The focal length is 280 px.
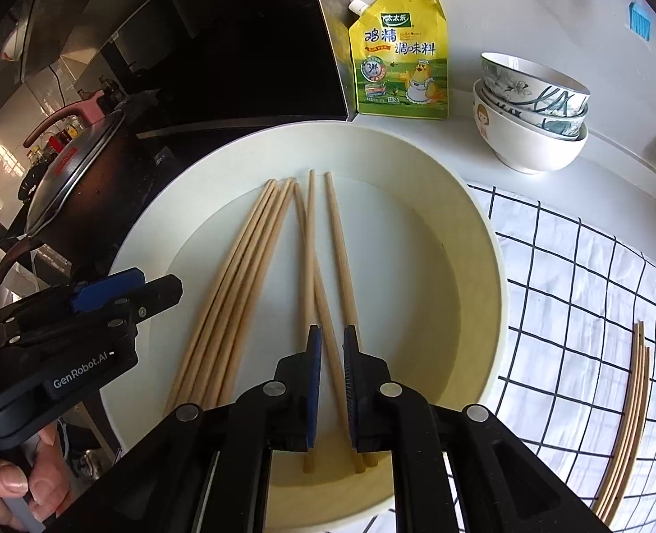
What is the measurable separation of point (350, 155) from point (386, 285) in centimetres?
11.6

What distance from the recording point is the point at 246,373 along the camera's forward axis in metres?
0.181

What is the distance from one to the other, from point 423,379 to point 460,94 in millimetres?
342

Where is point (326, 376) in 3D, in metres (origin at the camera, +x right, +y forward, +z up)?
(-0.001, 0.169, -0.071)

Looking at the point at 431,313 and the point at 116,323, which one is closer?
the point at 116,323

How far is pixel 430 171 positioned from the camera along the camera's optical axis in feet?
0.568

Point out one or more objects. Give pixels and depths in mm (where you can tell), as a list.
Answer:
- yellow seasoning pouch (396, 59): 274 mm
- black grid (577, 303)
- basin (473, 235): 147 mm

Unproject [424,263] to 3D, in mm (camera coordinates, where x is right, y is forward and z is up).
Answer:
(70, 193, 3)

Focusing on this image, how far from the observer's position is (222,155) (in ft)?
0.768

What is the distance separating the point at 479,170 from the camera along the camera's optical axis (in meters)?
0.261

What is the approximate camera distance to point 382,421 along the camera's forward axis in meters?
0.067

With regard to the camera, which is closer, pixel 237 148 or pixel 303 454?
pixel 303 454

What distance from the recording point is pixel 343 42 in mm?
261

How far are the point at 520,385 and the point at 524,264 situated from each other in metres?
0.101

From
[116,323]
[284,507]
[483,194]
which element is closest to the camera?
[116,323]

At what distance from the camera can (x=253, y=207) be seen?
25.4 cm

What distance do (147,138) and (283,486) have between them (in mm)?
756

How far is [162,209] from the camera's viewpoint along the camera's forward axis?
0.227 metres
